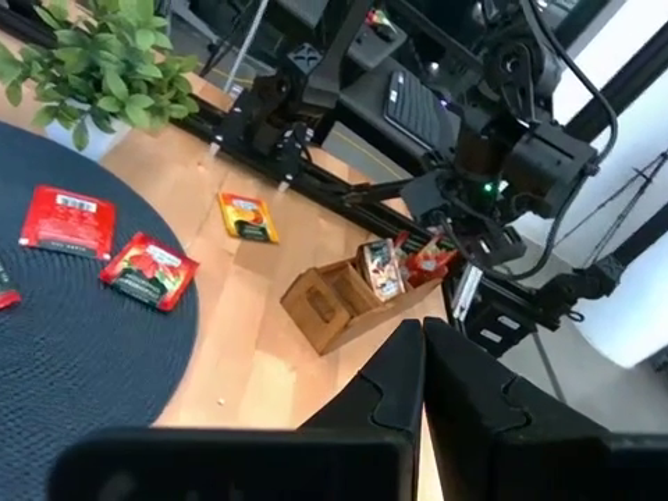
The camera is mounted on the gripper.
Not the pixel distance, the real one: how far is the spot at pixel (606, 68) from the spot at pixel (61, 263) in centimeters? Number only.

349.8

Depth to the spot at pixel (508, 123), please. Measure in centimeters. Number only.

42.7

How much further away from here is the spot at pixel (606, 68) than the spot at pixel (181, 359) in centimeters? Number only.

252.1

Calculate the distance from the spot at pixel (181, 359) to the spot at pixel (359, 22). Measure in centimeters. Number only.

43.7

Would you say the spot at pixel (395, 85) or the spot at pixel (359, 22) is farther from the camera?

spot at pixel (395, 85)

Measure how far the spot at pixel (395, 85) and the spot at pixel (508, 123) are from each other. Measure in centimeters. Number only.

74.1

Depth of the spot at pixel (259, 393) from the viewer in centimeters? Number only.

41.2

